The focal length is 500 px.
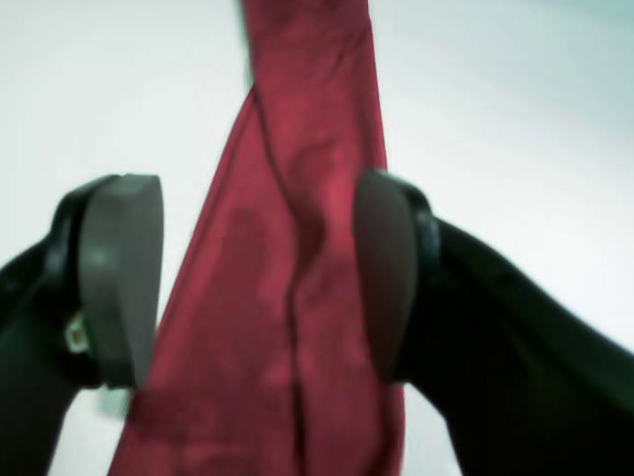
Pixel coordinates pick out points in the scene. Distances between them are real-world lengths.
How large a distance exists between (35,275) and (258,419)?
0.14 m

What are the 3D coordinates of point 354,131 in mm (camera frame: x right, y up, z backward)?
(17, 51, -240)

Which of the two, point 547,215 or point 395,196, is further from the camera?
point 547,215

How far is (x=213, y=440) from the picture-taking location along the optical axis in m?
0.19

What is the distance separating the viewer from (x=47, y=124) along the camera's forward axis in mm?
230

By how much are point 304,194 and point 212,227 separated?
44 mm

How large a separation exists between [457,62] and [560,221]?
9.2 cm

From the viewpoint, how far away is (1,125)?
0.744ft

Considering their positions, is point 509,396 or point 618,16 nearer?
point 509,396

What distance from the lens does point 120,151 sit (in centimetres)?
22.8

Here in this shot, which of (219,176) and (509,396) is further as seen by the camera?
(219,176)

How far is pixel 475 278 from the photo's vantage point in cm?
7.9

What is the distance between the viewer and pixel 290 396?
19.9 cm

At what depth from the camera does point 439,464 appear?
20.1 centimetres

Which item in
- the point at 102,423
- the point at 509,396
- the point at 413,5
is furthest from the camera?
the point at 413,5

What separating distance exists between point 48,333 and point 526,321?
71 mm

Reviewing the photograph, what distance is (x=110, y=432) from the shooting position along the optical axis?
191 millimetres

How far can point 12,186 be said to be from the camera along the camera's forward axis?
21.6 centimetres

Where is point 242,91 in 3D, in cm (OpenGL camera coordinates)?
(-3.8, 7.5, -24.9)

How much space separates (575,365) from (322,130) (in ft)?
0.63

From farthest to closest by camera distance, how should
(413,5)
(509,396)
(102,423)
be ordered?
(413,5)
(102,423)
(509,396)

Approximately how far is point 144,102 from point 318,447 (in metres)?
0.18

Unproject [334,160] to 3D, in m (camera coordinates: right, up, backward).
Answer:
(0.007, 0.037, -0.235)
